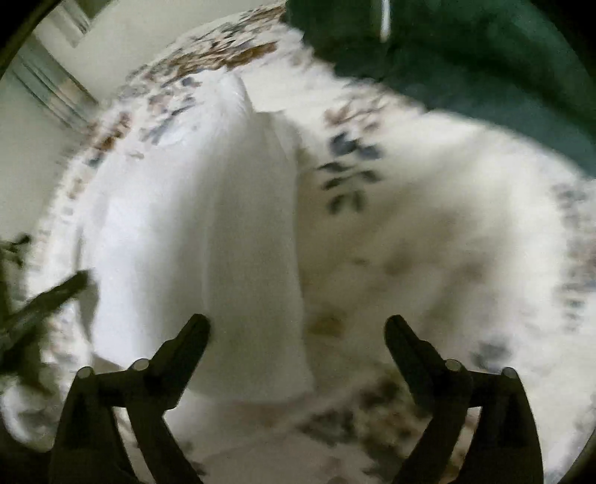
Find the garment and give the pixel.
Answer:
(201, 223)

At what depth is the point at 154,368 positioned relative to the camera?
0.207 ft
